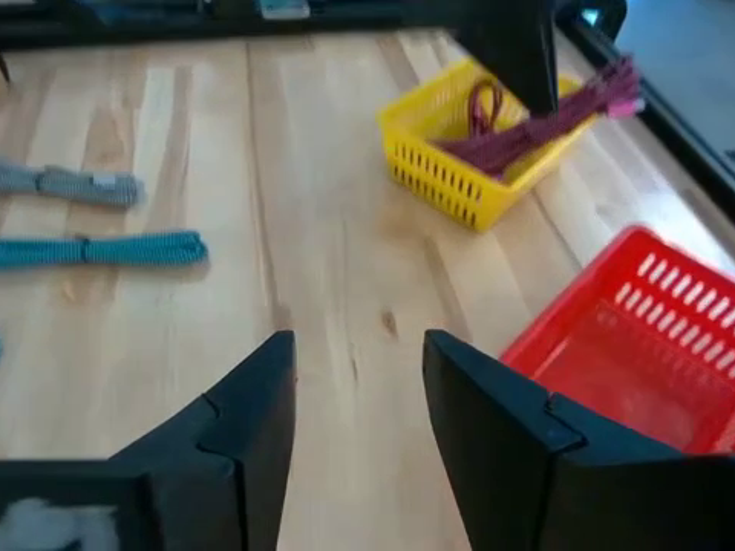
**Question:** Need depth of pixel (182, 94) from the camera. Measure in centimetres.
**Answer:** 44.4 cm

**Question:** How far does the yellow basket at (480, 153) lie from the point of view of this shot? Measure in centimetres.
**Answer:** 36.2 cm

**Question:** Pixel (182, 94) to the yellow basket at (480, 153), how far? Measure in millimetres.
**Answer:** 275 mm

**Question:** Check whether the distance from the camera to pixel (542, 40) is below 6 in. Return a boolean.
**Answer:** False

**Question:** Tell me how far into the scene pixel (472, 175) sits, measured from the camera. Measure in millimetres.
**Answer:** 323 mm

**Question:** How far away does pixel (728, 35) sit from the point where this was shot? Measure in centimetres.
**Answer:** 241.4 cm

